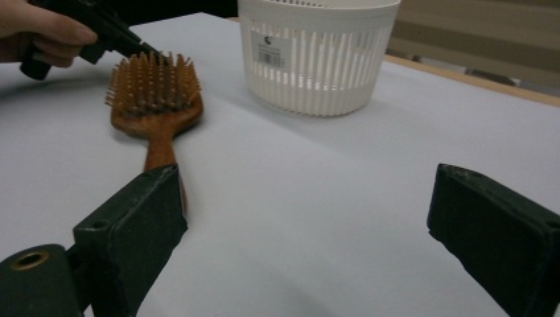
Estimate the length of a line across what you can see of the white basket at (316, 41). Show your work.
Real span ≈ 13.6 cm
Edges: (245, 58), (382, 58)
Span in the image = 382 - 245 = 137 px
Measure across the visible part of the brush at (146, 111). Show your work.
Real span ≈ 8.1 cm
Edges: (112, 120), (201, 97)
Span in the image = √((201 - 112)² + (120 - 97)²) = 92 px
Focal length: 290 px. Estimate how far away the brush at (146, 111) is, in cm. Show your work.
Depth = focal length · real span / span in the image = 290 · 8.1 / 92 = 25.5 cm
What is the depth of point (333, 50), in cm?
24.6
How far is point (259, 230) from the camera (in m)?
0.180
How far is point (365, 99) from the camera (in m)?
0.300
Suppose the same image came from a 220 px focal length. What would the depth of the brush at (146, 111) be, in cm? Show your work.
Depth = focal length · real span / span in the image = 220 · 8.1 / 92 = 19.4 cm
